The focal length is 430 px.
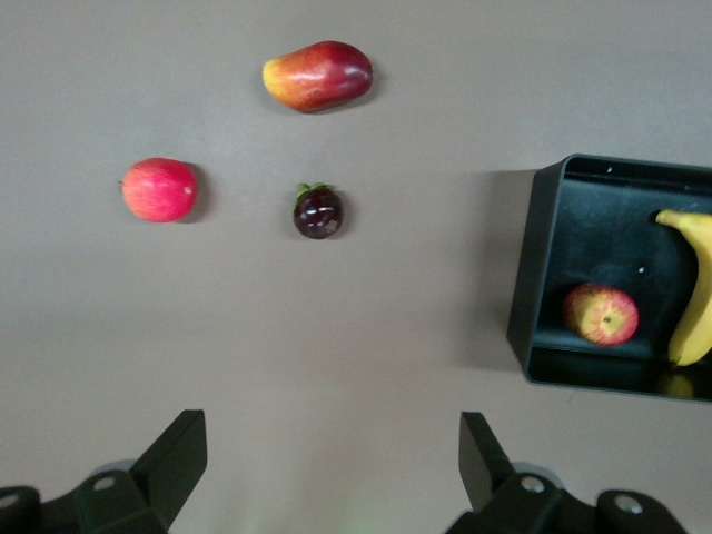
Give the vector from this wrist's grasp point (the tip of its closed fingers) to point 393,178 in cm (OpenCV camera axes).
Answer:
(5.1, -17.5, 36.0)

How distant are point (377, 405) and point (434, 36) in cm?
46.5

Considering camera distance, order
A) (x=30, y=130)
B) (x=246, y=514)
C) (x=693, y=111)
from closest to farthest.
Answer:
(x=693, y=111)
(x=30, y=130)
(x=246, y=514)

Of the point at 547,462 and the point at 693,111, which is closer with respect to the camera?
the point at 693,111

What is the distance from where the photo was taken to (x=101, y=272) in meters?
0.567

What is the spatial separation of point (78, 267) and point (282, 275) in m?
0.274

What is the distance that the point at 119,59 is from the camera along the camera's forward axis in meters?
0.514

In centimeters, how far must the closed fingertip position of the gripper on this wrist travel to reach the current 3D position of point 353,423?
45.0

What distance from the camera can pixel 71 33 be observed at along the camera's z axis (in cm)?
51.1

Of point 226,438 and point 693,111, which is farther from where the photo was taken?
point 226,438

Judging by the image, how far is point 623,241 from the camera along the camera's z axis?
0.524 metres

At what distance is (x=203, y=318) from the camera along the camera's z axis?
1.876 feet

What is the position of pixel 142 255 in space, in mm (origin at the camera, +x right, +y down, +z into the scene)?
(-282, -21, 559)

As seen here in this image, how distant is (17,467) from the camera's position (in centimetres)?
63.0

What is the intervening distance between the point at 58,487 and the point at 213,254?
437mm

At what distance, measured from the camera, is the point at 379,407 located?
58.4cm

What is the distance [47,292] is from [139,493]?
60.2 cm

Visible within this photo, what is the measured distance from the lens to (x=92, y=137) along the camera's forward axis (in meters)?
0.533

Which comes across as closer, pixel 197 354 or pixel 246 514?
pixel 197 354

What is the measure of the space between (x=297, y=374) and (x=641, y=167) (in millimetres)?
464

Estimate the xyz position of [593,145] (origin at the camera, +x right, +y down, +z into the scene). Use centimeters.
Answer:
(27.7, -15.0, 50.6)

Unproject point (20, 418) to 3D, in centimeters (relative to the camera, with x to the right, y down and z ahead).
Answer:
(-48.7, 21.1, 61.4)

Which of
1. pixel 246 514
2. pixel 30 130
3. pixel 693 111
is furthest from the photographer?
pixel 246 514

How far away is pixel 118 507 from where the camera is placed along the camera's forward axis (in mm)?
94

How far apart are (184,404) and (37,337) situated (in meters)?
0.221

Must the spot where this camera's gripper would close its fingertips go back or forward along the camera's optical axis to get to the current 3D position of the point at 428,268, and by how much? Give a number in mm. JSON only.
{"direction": "forward", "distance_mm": 380}

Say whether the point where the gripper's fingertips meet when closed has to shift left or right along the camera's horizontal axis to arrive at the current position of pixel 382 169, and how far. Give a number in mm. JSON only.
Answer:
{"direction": "right", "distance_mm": 38}
